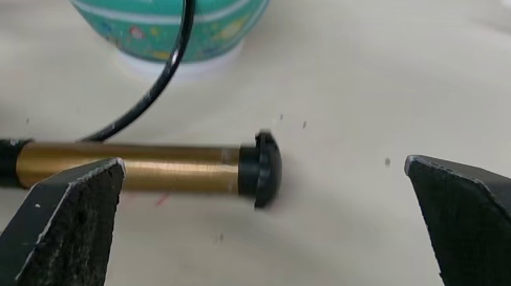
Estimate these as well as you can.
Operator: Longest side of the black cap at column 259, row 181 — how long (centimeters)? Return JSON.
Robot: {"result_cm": 4}
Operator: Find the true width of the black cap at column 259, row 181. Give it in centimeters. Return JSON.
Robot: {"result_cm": 2}
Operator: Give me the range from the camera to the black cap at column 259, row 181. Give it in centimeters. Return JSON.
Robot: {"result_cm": 22}
